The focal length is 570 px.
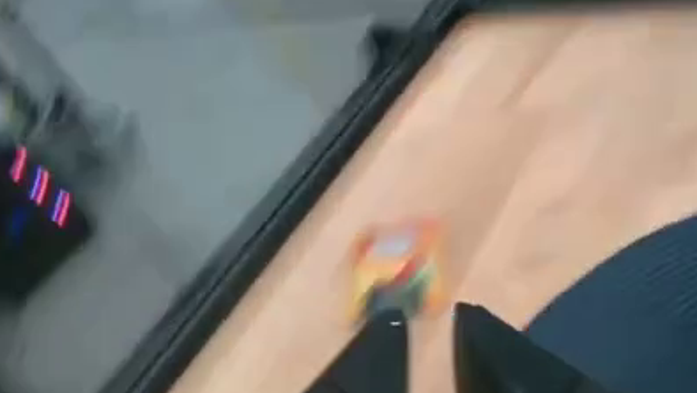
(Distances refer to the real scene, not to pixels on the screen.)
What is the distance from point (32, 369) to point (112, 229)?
24.54 inches

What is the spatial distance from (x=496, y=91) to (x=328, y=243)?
0.204 m

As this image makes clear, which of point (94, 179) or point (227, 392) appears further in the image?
point (94, 179)

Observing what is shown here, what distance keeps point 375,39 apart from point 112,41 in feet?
12.805

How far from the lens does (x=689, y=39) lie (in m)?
0.454

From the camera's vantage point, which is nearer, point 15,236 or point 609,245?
point 609,245

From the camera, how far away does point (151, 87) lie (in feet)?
10.575

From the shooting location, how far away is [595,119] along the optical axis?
42.8 cm

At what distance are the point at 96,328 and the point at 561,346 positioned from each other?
1876 mm

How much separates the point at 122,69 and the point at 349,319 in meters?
3.604

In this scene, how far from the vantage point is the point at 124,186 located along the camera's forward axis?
8.254 ft

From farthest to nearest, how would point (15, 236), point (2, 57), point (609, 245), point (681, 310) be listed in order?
point (2, 57) > point (15, 236) > point (609, 245) > point (681, 310)

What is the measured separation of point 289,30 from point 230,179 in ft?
3.834

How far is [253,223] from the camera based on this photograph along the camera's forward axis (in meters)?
0.467

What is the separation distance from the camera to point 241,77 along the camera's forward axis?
9.457 ft

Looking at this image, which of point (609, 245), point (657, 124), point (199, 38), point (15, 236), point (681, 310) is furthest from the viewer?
point (199, 38)

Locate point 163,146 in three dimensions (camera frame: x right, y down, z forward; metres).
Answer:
(-0.838, -0.227, 2.648)

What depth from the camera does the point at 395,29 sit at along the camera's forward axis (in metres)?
0.601

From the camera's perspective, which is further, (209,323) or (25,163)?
(25,163)

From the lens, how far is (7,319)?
6.929 feet

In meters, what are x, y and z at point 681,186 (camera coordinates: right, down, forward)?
(0.211, -0.006, 0.352)

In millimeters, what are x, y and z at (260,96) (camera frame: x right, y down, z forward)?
(-395, -452, 2644)

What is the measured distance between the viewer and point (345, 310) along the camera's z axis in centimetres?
38.4
